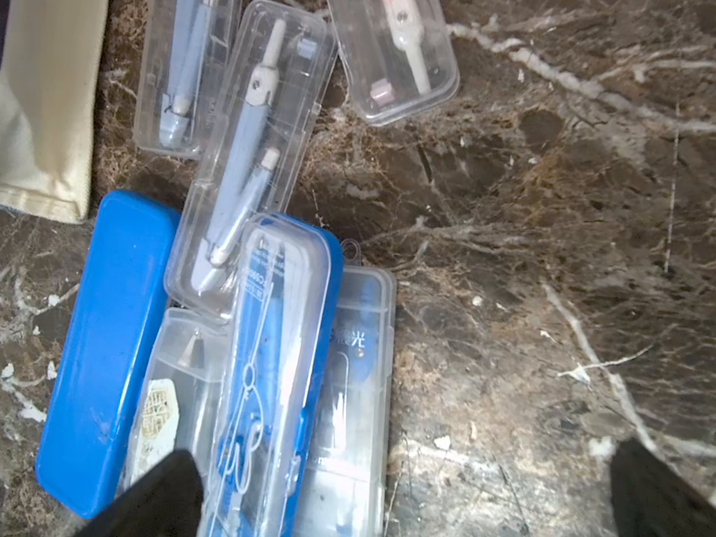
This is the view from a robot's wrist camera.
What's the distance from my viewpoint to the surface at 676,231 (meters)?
0.141 m.
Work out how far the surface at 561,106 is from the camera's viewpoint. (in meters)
0.154 m.
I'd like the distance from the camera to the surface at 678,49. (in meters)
0.136 m.
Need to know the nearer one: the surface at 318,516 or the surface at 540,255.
The surface at 540,255.
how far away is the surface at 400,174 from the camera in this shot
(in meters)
0.183 m.
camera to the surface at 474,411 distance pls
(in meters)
0.177 m.
